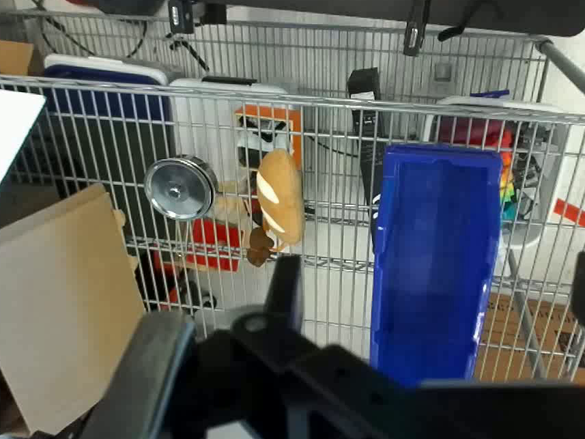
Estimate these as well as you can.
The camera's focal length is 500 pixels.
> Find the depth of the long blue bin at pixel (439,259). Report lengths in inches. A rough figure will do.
28 in from the camera.
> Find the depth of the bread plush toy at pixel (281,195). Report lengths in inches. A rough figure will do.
26 in from the camera.
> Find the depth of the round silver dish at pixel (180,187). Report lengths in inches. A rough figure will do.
28 in from the camera.
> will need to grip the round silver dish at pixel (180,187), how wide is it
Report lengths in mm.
104 mm wide.
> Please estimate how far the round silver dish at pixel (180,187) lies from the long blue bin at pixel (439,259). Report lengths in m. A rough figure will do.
Close to 0.38 m.
